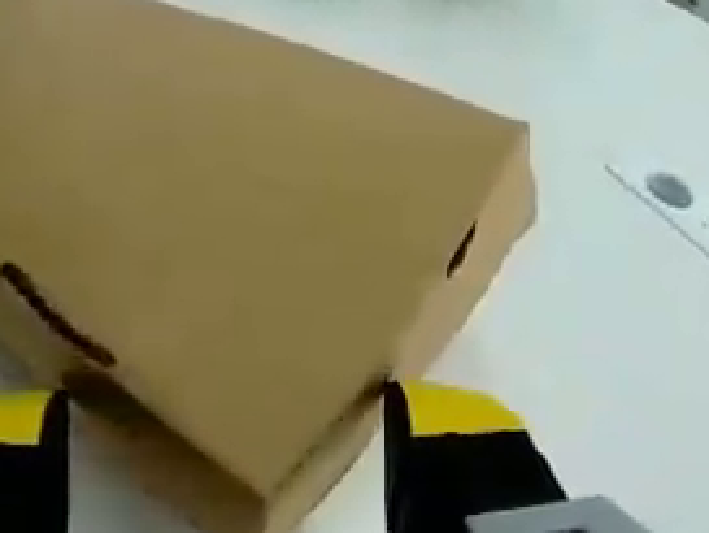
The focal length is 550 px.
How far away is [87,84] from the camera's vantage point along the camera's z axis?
0.169 m

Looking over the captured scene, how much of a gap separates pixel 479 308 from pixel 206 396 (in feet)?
0.566

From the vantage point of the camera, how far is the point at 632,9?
661mm

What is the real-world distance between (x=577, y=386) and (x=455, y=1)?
477mm

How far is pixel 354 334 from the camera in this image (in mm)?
112

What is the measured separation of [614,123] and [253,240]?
369 millimetres

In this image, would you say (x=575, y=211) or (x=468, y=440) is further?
(x=575, y=211)

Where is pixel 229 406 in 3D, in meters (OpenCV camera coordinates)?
(-0.021, 0.026, 0.096)

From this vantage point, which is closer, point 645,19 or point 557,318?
point 557,318

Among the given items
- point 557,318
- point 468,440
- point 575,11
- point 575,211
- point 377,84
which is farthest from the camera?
point 575,11

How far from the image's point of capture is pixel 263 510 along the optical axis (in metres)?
0.091

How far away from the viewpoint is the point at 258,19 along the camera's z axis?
45.7 centimetres

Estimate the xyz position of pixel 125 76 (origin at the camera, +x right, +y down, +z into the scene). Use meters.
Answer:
(-0.080, -0.067, 0.174)

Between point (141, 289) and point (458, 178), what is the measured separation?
89mm

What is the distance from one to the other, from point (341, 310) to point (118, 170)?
75mm

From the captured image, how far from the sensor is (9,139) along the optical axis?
143 millimetres

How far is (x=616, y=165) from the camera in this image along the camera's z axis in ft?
1.149

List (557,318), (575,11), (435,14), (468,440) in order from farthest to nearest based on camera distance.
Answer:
(575,11) → (435,14) → (557,318) → (468,440)

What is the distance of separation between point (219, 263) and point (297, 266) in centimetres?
1.7

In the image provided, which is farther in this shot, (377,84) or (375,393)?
(377,84)

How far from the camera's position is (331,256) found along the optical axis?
126 mm

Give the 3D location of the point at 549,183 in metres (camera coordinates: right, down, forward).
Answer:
(0.123, -0.046, 0.325)

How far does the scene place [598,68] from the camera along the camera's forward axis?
47.3 cm
